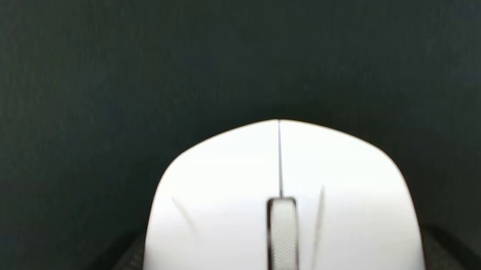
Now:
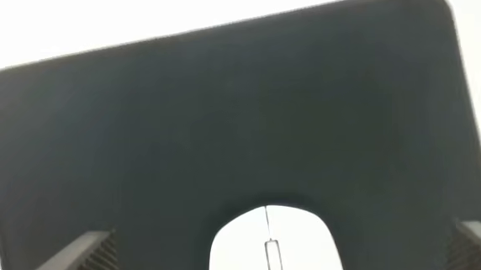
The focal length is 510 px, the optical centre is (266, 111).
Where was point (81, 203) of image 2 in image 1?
out of view
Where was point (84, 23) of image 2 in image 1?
out of view
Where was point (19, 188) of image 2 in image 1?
out of view
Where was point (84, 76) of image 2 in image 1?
out of view
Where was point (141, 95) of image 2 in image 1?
out of view
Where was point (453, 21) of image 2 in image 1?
out of view
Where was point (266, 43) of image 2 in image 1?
out of view
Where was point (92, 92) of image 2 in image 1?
out of view
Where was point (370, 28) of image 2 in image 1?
out of view
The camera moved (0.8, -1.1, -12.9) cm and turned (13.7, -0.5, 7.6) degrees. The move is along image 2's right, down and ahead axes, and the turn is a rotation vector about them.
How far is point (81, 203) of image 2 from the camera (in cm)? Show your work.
In image 1: out of view, so can't triangulate
Depth by eye ≈ 23.3 cm
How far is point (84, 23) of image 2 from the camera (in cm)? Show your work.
In image 1: out of view, so can't triangulate
Depth by eye ≈ 23.2 cm
